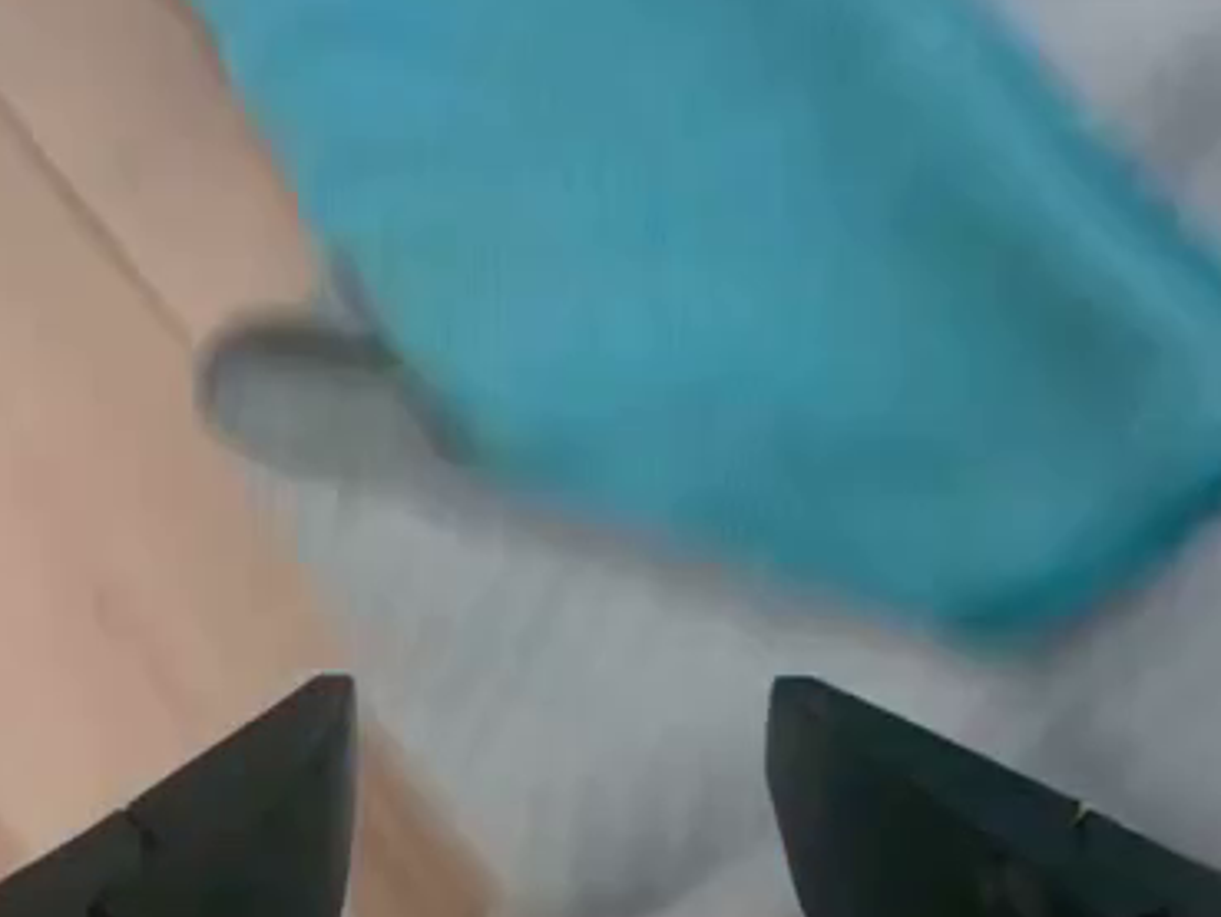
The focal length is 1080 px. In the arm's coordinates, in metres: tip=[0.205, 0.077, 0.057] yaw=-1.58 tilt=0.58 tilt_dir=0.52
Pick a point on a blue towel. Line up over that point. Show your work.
Blue towel: pixel (805, 312)
Spot straight below the gripper: (661, 696)
Offset right in the picture ≈ 0.025 m
Offset up in the picture ≈ 0.060 m
Picture right, in the arm's axes = (cos(yaw), sin(yaw)) = (cos(-1.58), sin(-1.58)) = (-0.009, -1.000)
Picture up, in the arm's axes = (-sin(yaw), cos(yaw)) = (1.000, -0.009)
Move = offset right · picture right + offset up · picture up = 0.025 · (-0.009, -1.000) + 0.060 · (1.000, -0.009) = (0.060, -0.026) m
Goal = tip + move = (0.205, 0.077) + (0.060, -0.026) = (0.265, 0.051) m
Distance to move = √(0.060² + (-0.026)²) = 0.065 m
Lined up before the move (within 0.02 m)? 0.065 ≥ 0.02, so no
